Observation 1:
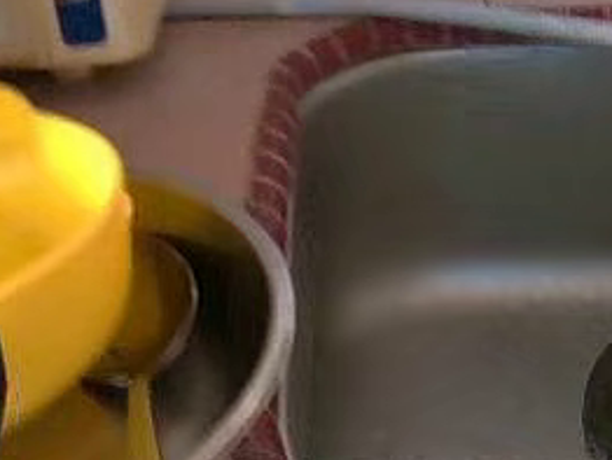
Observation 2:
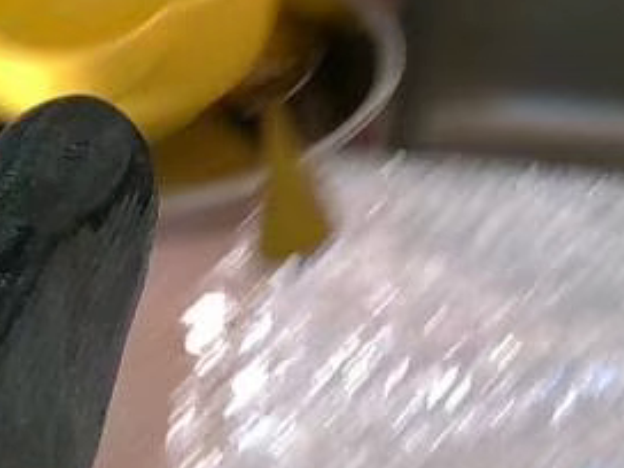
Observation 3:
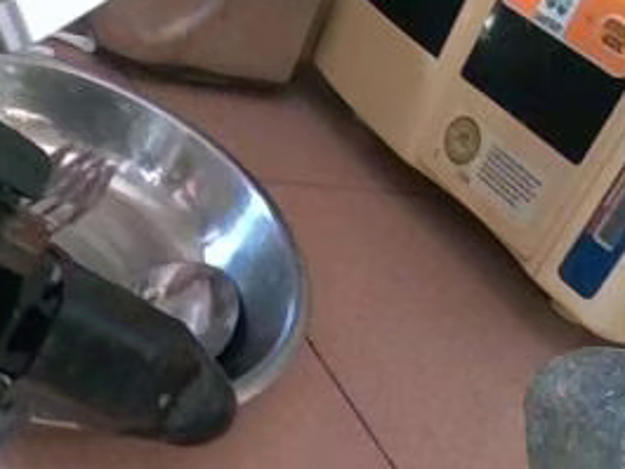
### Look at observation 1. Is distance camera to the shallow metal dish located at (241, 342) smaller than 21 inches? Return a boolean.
true

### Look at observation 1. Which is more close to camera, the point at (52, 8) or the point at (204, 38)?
the point at (52, 8)

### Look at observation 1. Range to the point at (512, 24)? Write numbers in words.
eighteen inches

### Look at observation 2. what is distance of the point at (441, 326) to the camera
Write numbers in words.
eight inches

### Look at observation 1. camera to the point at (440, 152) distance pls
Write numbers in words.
nineteen inches

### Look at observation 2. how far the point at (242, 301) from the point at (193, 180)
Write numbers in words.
three inches

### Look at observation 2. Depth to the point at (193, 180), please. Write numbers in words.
ten inches

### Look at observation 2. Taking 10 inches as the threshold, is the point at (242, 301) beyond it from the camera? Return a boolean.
false

